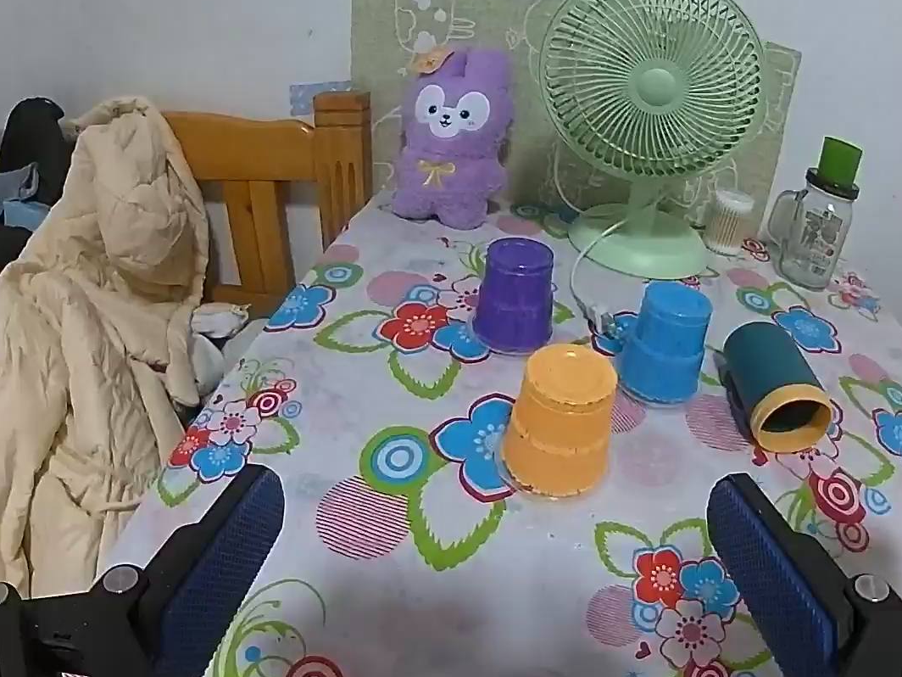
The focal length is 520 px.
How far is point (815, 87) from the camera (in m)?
0.563
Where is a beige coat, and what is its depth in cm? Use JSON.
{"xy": [59, 423], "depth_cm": 34.4}
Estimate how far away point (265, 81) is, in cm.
63.8
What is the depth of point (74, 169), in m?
0.505
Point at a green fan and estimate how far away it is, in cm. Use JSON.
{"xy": [653, 63], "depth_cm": 40.1}
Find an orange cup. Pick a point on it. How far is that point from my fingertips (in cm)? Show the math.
Where the fingertips would meet: pixel (490, 456), depth ≈ 13.1 cm
Orange cup: pixel (554, 450), depth ≈ 28.8 cm
Ahead = object depth − fingertip depth = 28.8 − 13.1 = 15.7 cm
Right of the fingertips ≈ 3.6 cm
Down from the fingertips ≈ 3.8 cm
Total distance = √(ahead² + right² + down²) = √(15.7² + 3.6² + 3.8²) = 16.5 cm
